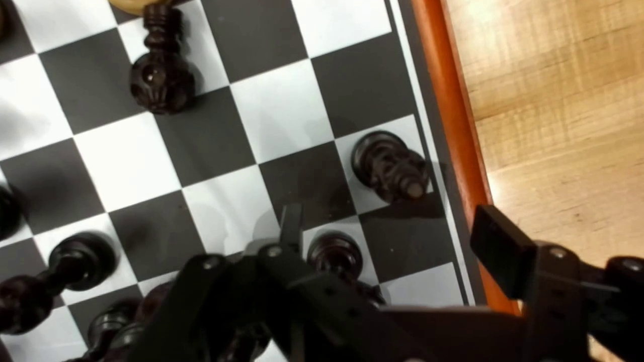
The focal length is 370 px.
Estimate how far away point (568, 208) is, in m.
0.20
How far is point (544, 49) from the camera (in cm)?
18.9
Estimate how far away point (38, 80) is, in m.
0.17
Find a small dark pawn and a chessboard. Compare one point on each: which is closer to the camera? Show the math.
Small dark pawn: pixel (390, 167), depth ~ 13.0 cm
Chessboard: pixel (177, 182), depth ~ 18.2 cm
Compare the depths: 13.0 < 18.2
Closer: small dark pawn
